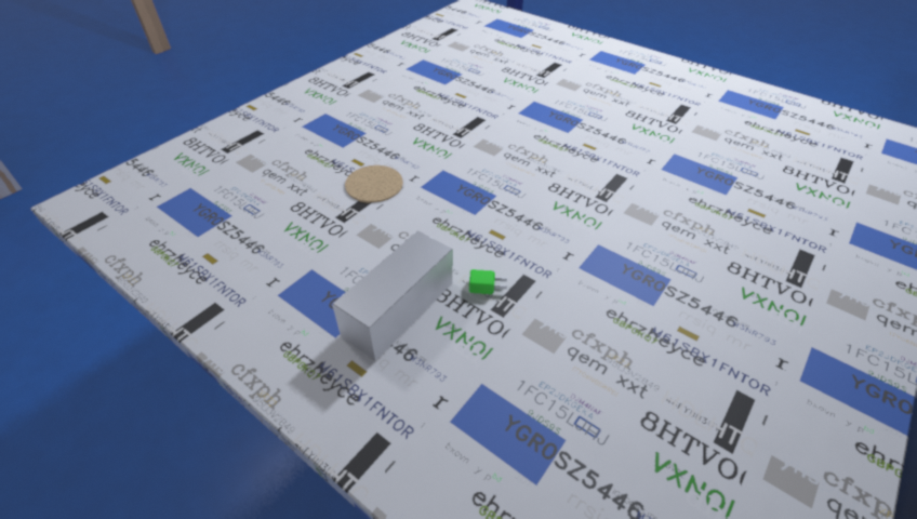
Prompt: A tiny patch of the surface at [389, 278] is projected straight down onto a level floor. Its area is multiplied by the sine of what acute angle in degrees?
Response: 90°.

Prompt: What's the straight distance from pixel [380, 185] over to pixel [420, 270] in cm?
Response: 24.7 cm.

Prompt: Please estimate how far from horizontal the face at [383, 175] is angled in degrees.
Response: 0°.

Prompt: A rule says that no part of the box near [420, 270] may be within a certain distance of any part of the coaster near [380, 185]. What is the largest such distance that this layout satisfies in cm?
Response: 14.2 cm.

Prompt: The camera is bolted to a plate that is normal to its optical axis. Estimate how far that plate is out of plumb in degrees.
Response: 46°.

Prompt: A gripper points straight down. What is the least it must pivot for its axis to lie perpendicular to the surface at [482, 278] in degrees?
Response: 2°.

